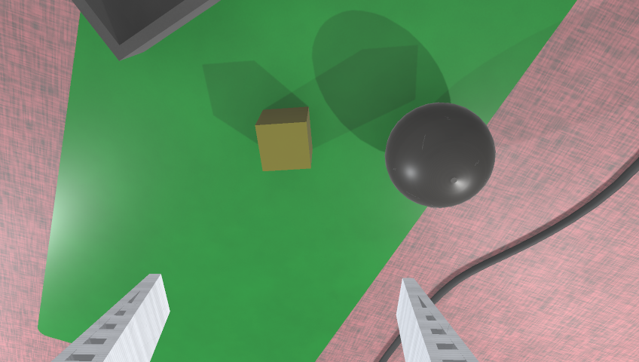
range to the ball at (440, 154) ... 20cm
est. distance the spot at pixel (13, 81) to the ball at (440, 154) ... 29cm
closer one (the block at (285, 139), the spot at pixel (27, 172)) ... the block at (285, 139)
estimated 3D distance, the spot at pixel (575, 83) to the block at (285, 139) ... 20cm
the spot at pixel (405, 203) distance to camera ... 29cm
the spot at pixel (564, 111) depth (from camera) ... 25cm
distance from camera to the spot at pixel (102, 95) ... 25cm
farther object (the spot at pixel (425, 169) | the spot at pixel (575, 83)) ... the spot at pixel (575, 83)
